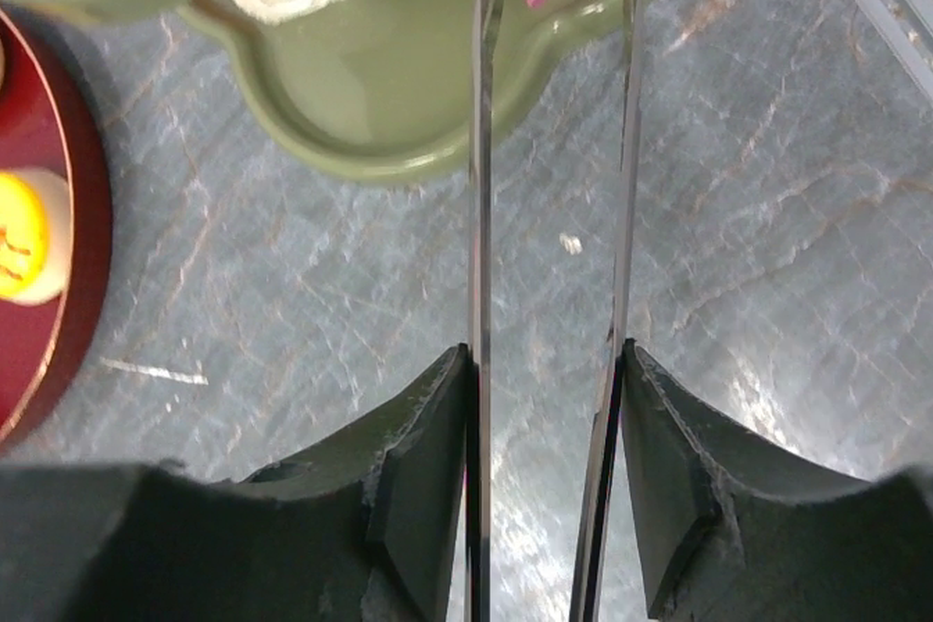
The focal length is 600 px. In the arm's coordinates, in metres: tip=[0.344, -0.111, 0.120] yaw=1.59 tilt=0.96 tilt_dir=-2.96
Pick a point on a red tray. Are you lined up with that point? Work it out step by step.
Red tray: pixel (34, 132)
Where the gripper would land if lowered vertically: (608, 342)
Gap right in the image ≈ -0.318 m
Gap up in the image ≈ 0.114 m
Image right, in the arm's axes = (cos(yaw), sin(yaw)) = (cos(1.59), sin(1.59)) = (-0.019, 1.000)
Image up, in the arm's axes = (-sin(yaw), cos(yaw)) = (-1.000, -0.019)
Move = gap right × image right + gap up × image up = -0.318 × (-0.019, 1.000) + 0.114 × (-1.000, -0.019) = (-0.108, -0.320) m
Target = tip + move = (0.344, -0.111) + (-0.108, -0.320) = (0.236, -0.431) m
Length of the move = √((-0.108)² + (-0.320)²) = 0.338 m
Lined up (within 0.02 m)? 0.338 ≥ 0.02, so no
